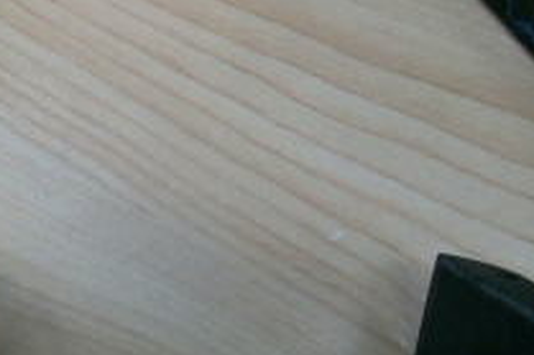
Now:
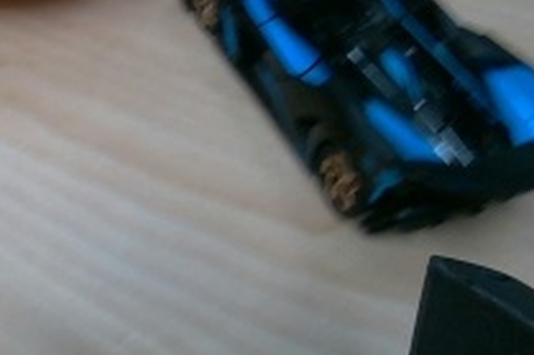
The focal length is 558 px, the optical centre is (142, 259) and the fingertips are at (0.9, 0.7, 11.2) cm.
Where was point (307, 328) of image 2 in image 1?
out of view
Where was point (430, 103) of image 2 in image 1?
out of view
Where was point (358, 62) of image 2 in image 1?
out of view
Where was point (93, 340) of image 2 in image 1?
[288, 237]
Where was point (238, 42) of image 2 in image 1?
out of view
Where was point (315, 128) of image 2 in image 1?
out of view
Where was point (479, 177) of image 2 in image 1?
out of view
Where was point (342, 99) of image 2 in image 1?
out of view
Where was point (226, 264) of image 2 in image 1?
[447, 154]
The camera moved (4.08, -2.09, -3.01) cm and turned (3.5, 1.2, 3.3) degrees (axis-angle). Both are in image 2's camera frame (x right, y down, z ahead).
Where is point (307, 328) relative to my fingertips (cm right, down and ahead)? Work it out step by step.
In image 1: out of view, so can't triangulate
Depth by eye ≈ 14.6 cm
Right of the camera = (x − centre x) × depth ÷ focal length = (307 − 142) × 14.6 ÷ 558 = 4.3 cm
Down from the camera = (y − centre y) × depth ÷ focal length = (328 − 259) × 14.6 ÷ 558 = 1.8 cm
Offset = (right, down, depth) − fingertips = (4.3, 1.8, 14.6) − (0.9, 0.7, 11.2) = (3.4, 1.1, 3.4) cm
Between the fingers? no
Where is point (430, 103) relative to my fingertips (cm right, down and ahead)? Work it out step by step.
In image 1: out of view, so can't triangulate
Depth by eye ≈ 15.1 cm
Right of the camera = (x − centre x) × depth ÷ focal length = (430 − 142) × 15.1 ÷ 558 = 7.8 cm
Down from the camera = (y − centre y) × depth ÷ focal length = (103 − 259) × 15.1 ÷ 558 = -4.2 cm
Offset = (right, down, depth) − fingertips = (7.8, -4.2, 15.1) − (0.9, 0.7, 11.2) = (6.9, -4.9, 3.9) cm
Between the fingers? no
